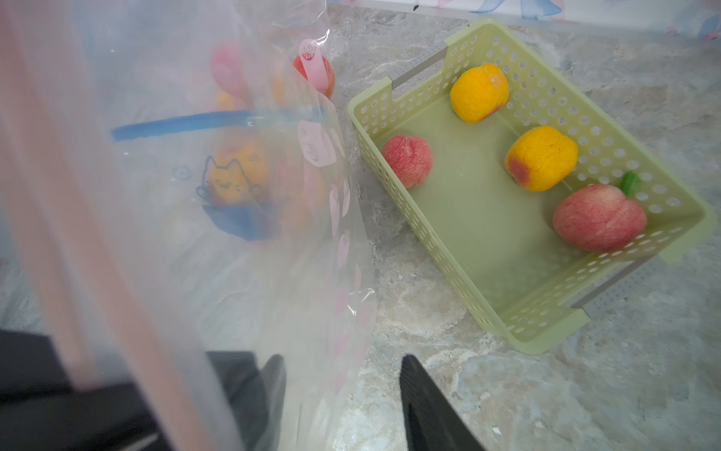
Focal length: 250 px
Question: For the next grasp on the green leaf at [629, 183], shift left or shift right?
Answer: Right.

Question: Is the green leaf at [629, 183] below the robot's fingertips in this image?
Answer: No.

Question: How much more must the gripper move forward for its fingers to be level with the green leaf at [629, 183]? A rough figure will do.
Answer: The green leaf at [629, 183] is 0.20 m ahead.

